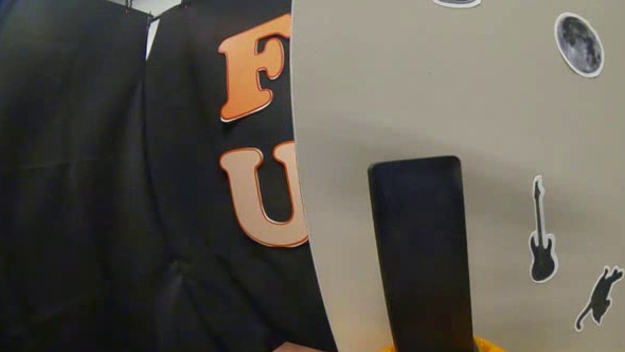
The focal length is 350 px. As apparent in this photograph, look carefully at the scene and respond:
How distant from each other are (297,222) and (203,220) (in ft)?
1.028

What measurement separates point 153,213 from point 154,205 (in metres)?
0.029

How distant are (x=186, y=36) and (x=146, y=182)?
53.8cm

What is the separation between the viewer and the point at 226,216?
967 millimetres

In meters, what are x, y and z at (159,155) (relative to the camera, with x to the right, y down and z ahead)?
(-0.509, -0.082, 1.051)

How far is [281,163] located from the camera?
2.910 feet

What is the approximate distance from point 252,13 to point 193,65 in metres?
0.252

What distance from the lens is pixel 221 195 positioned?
96.9cm

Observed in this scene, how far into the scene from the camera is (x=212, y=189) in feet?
3.220

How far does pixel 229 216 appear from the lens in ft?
3.158

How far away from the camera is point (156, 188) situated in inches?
40.80

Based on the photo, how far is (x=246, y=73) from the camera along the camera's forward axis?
3.049ft

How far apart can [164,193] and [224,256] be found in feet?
0.970

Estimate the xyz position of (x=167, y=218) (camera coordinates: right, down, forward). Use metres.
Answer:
(-0.470, 0.137, 1.026)

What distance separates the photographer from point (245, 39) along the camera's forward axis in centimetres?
93.5

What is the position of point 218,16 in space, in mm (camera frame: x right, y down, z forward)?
(-353, -569, 988)

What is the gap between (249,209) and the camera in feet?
3.058

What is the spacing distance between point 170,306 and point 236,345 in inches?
9.58
